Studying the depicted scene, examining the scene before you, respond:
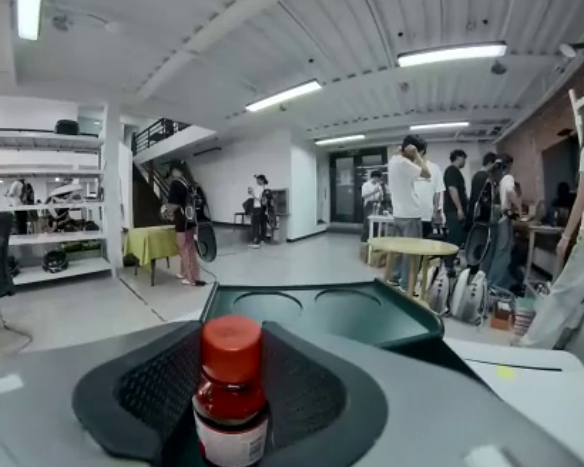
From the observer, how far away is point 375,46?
2205mm

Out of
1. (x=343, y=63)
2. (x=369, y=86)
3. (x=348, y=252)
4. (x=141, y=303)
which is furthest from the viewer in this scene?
(x=348, y=252)

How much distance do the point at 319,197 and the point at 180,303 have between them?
17.000 feet

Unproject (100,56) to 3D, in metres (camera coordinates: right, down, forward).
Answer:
(-2.254, -2.280, 1.470)

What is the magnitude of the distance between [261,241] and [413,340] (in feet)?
16.483

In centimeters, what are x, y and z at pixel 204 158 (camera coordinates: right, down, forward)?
(-260.1, -230.5, 591.2)

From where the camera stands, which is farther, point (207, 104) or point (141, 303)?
point (207, 104)

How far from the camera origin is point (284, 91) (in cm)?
266.3

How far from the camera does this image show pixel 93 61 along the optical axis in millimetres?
1504

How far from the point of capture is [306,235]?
6.001 metres

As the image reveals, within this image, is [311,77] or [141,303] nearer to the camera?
[141,303]

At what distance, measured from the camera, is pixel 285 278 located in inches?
116.39

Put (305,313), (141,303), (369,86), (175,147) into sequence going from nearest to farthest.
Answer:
(305,313) < (141,303) < (369,86) < (175,147)

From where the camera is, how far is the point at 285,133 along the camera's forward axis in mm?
5053

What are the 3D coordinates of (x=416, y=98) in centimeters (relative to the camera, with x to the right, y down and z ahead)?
(256.1, -251.1, 367.1)

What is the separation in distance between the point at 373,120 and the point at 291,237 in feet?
11.364

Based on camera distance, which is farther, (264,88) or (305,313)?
(264,88)

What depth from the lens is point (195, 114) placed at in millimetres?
3780

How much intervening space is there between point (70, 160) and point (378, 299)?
28.576ft

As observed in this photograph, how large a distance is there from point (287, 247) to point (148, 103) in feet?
13.369

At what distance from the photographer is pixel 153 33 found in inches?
57.67

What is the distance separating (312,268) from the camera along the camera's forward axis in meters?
3.433

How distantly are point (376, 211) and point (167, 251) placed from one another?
12.163 feet
